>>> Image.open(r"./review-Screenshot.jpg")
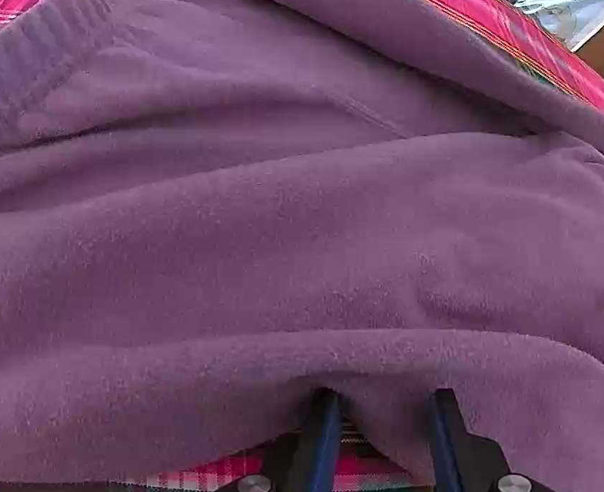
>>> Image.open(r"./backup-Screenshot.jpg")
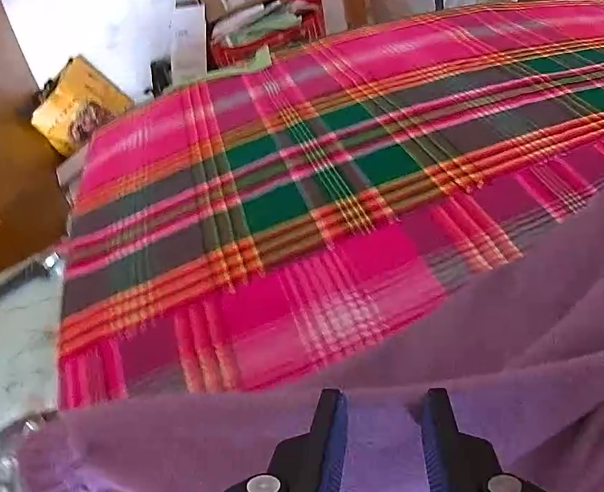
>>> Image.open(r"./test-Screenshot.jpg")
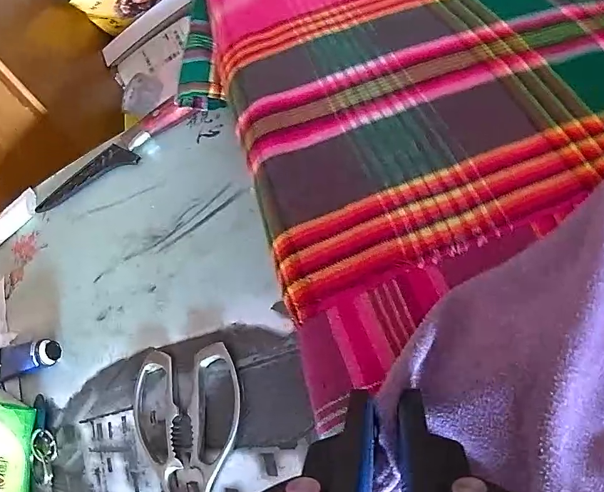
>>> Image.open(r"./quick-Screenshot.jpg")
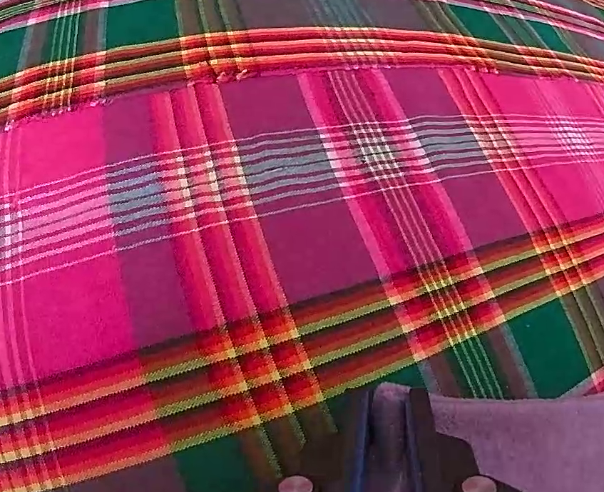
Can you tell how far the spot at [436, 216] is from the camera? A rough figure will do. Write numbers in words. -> six inches
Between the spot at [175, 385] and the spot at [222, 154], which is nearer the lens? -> the spot at [175, 385]
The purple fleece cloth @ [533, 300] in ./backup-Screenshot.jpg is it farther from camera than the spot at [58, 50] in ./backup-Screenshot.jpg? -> no
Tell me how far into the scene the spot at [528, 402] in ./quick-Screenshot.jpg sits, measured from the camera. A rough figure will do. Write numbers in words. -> five inches
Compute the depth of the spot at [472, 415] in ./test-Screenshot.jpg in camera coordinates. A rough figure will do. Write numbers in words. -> four inches
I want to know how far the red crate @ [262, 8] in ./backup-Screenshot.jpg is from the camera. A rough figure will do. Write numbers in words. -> forty inches
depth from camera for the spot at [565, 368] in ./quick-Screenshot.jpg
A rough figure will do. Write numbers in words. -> six inches
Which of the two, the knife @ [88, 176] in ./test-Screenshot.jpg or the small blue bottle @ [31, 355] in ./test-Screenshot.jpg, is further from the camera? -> the knife
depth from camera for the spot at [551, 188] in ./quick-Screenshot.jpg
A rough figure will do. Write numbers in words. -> seven inches
